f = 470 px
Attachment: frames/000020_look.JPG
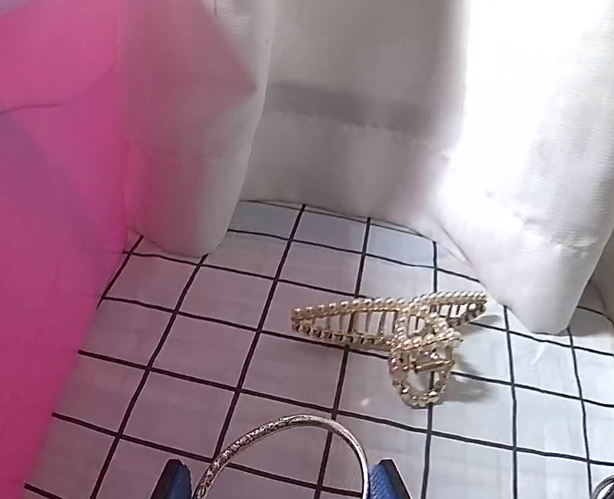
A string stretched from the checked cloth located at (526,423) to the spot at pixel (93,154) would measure 21.2 cm.
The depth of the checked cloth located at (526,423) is 17.5 cm.
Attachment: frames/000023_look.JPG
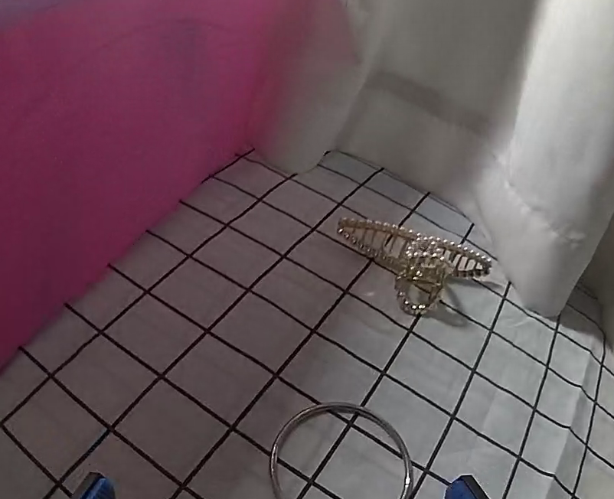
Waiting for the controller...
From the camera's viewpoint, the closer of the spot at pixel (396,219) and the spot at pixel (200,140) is the spot at pixel (200,140).
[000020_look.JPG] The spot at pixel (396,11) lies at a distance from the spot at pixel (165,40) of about 12.8 cm.
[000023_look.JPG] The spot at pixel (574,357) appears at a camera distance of 25.6 cm.
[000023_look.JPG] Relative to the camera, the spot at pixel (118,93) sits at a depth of 17.7 cm.
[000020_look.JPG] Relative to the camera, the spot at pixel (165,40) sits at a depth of 20.5 cm.
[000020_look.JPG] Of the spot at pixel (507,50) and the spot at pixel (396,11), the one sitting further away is the spot at pixel (396,11).
